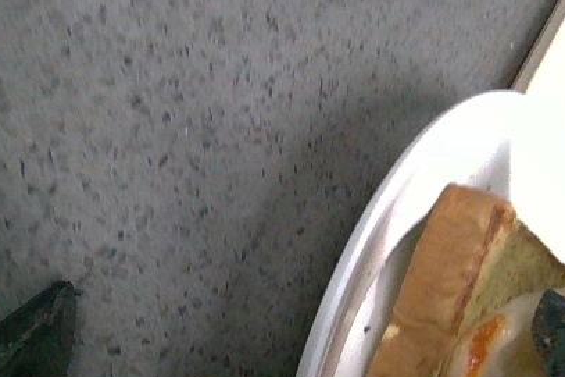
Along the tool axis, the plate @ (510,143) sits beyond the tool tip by 8.2 cm.
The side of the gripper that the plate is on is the right.
